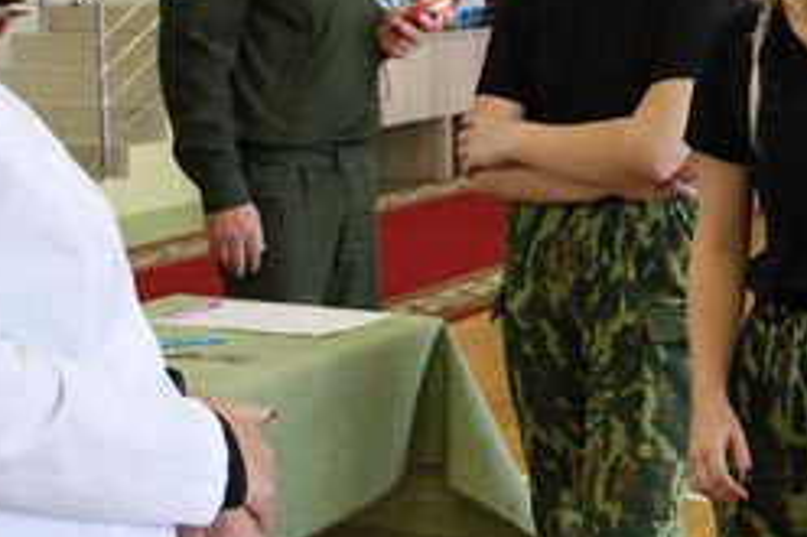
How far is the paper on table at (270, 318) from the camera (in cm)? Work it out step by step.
Edge pixels: (171, 311), (364, 327)
Real span ≈ 28.3 cm
Apparent span = √((364 − 171)² + (327 − 311)²) = 194 px
Focal length ≈ 2030 px
Depth = focal length × real span ÷ apparent span = 2030 × 28.3 ÷ 194 = 296.1 cm
